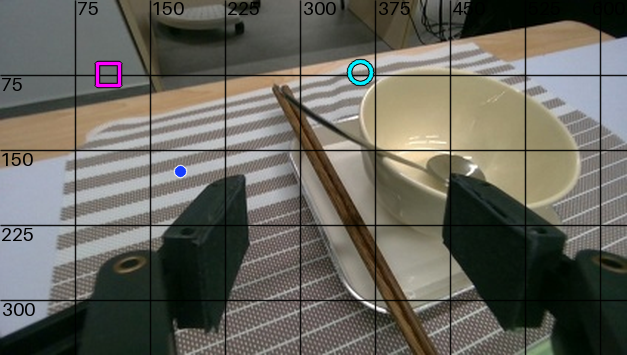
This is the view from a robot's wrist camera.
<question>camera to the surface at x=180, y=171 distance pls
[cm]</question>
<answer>23.9 cm</answer>
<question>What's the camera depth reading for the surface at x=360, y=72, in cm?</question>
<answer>33.7 cm</answer>
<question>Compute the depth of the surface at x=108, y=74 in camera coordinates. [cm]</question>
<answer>112.5 cm</answer>
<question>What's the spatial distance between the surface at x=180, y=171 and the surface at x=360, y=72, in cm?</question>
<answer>20.6 cm</answer>
